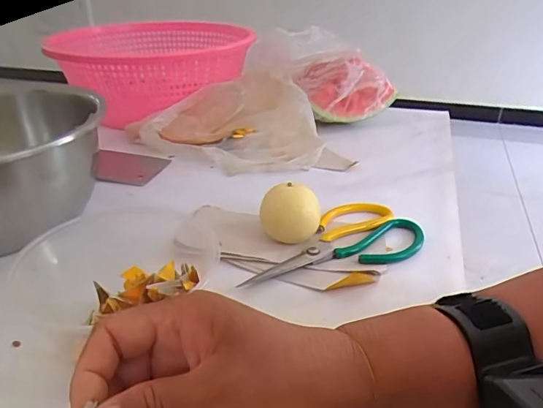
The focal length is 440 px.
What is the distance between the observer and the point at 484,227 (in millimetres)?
1187

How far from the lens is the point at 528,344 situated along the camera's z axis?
0.225 metres

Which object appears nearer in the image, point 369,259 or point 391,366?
point 391,366

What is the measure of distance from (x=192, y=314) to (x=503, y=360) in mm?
155

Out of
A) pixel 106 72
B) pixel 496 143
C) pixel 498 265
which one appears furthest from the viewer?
pixel 496 143

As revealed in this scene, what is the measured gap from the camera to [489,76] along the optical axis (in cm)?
121.6

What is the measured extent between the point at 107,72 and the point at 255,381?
0.558 metres

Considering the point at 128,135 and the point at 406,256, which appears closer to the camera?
the point at 406,256

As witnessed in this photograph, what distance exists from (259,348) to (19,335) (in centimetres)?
24.6

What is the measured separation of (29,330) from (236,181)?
11.90 inches

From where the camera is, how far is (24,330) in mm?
349

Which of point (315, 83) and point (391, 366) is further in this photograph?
point (315, 83)

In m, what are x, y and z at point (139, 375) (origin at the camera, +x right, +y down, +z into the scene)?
(-0.064, 0.083, 0.215)

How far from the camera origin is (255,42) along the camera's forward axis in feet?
2.056

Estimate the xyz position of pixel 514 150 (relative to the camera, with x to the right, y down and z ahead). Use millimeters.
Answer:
(738, -163, 1343)

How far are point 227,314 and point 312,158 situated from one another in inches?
16.08

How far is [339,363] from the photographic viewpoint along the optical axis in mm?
202

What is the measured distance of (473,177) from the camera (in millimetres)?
1281

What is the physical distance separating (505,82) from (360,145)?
84.7 centimetres

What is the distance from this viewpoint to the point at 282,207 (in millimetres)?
444

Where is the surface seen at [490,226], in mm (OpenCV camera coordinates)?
(592, 60, 1195)

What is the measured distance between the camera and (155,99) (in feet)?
2.141

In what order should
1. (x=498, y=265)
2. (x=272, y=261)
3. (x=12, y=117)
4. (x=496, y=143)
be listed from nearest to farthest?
1. (x=272, y=261)
2. (x=12, y=117)
3. (x=498, y=265)
4. (x=496, y=143)
